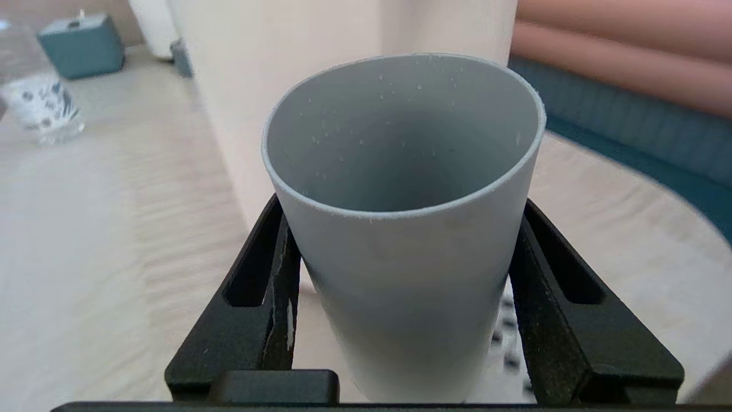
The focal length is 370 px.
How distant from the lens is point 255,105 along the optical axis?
0.194 meters

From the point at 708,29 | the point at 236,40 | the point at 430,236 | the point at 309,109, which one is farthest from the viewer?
the point at 708,29

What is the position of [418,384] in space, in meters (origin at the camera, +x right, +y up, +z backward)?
(0.018, -0.054, -0.116)

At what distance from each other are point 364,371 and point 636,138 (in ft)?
3.631

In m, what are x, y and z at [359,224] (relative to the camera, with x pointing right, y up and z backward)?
(0.000, -0.003, -0.070)

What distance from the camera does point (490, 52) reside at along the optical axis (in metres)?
0.214

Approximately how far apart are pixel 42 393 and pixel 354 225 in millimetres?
287

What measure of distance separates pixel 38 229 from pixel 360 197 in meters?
0.408

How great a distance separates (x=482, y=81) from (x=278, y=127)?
55 mm

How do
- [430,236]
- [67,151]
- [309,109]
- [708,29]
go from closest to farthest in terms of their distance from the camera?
[430,236], [309,109], [67,151], [708,29]

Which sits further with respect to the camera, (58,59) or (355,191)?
(58,59)

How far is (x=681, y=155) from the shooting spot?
2.860 ft

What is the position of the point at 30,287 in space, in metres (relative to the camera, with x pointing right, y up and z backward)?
(-0.278, -0.066, -0.318)

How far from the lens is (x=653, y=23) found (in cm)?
79.5

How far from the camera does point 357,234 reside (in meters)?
0.072

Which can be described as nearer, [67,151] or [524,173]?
[524,173]

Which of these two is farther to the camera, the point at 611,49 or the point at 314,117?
the point at 611,49

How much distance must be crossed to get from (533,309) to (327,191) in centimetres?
7.1

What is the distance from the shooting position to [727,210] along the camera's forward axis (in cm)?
74.9

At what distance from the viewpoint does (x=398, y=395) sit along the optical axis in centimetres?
12.3

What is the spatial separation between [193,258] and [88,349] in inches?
3.81

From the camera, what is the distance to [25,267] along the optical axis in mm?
338

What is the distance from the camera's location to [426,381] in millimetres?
114
